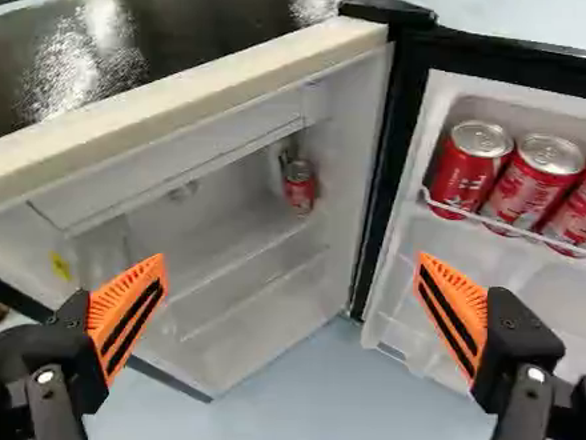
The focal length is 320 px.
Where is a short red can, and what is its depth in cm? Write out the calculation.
Position in the image: (548, 164)
Endpoints: (511, 226), (560, 137)
Size in the image = √((560 - 511)² + (226 - 137)²) = 102 px
Actual size ≈ 9.4 cm
Depth = focal length · actual size / size in the image = 320 · 9.4 / 102 = 29.5 cm
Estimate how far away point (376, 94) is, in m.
0.38
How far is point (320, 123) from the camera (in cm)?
52.6
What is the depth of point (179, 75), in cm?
27.9
